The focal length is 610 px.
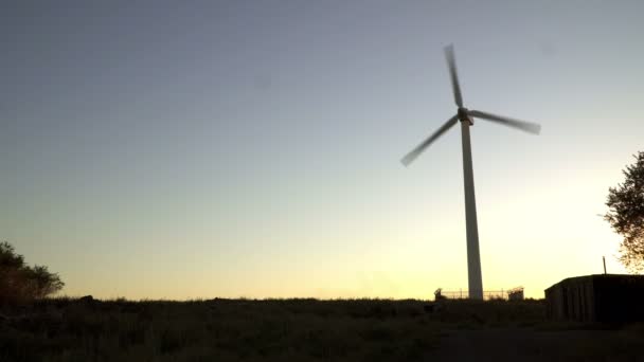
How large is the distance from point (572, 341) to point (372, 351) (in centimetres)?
803

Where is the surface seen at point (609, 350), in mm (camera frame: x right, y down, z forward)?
(8944, 5287, 19000)

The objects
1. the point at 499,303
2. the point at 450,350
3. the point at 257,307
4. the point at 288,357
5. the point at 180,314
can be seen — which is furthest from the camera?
the point at 499,303

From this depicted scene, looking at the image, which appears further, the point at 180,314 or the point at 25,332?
the point at 180,314

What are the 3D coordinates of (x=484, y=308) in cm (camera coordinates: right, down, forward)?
(1267, 994, 4759)

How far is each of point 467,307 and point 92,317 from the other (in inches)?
1182

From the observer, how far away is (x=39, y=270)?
69.4 metres

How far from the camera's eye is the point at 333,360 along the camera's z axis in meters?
18.4

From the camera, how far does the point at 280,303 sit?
54500 mm

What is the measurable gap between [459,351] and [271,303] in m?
32.8

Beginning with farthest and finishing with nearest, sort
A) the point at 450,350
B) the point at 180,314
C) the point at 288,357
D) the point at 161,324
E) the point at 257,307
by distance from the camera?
the point at 257,307 → the point at 180,314 → the point at 161,324 → the point at 450,350 → the point at 288,357

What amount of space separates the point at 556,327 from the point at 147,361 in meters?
21.8

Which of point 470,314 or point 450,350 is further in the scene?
point 470,314

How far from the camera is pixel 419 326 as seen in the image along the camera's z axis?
31.4 m

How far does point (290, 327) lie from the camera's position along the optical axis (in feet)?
89.3

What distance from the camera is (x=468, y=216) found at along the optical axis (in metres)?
53.6

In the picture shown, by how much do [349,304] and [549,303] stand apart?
52.8 feet

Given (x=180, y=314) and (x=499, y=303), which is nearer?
(x=180, y=314)

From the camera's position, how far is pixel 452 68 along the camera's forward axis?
184ft

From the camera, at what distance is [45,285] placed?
69.8 m

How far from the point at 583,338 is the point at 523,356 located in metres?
4.68

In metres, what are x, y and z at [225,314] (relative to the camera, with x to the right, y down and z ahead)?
(-5.55, 7.68, 35.00)

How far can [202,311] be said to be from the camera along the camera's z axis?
117 feet
